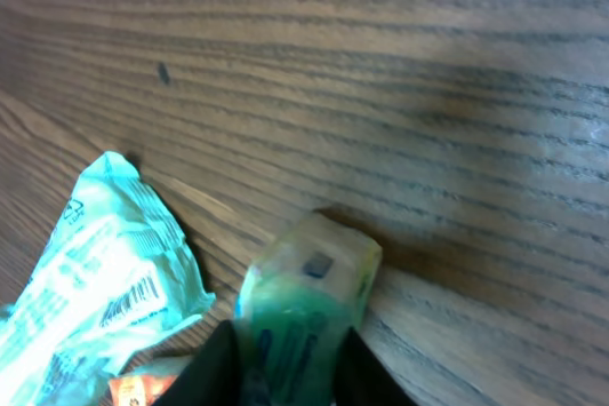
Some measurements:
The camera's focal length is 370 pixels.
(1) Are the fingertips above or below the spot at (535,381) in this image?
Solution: above
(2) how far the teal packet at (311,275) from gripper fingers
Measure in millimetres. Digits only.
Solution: 21
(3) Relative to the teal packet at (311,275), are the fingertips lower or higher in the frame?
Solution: lower
